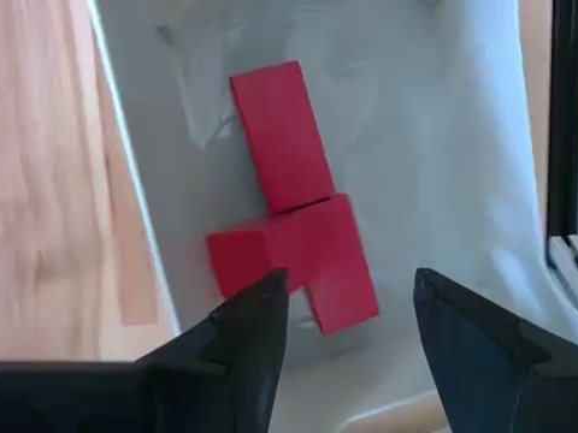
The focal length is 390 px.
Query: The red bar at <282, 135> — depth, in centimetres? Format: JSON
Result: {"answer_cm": 17}
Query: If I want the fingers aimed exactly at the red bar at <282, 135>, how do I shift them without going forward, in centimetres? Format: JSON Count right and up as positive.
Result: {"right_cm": -3, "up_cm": 3}
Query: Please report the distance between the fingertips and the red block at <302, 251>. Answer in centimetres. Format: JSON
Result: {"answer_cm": 6}
